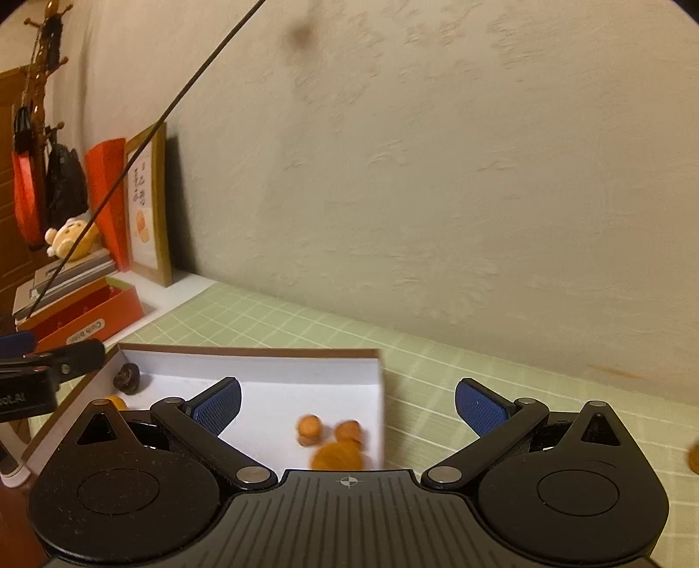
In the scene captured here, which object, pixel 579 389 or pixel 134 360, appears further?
pixel 134 360

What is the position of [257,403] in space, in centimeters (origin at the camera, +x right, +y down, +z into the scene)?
(-8.8, 10.0, 30.6)

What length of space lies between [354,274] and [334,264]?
33 millimetres

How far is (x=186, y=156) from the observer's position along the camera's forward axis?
54.5 centimetres

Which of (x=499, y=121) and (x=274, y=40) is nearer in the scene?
(x=499, y=121)

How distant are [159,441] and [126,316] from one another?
1.648 ft

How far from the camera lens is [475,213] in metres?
0.314

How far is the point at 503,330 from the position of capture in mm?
345

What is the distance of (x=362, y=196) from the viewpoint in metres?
0.382

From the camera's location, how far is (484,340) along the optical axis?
0.363 m

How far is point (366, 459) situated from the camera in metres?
0.237

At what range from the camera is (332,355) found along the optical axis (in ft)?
1.022

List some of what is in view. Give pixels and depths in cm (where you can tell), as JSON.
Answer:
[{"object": "green checked cloth", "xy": [481, 376]}, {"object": "dark fruit", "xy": [128, 378], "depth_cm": 30.9}, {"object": "white box", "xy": [262, 385], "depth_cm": 32.8}]

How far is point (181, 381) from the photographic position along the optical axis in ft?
1.109

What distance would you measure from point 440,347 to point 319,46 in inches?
15.71

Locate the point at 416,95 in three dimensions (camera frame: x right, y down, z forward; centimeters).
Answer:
(7.3, -21.6, 29.1)

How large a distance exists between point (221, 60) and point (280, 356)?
0.480m

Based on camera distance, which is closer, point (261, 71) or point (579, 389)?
point (579, 389)
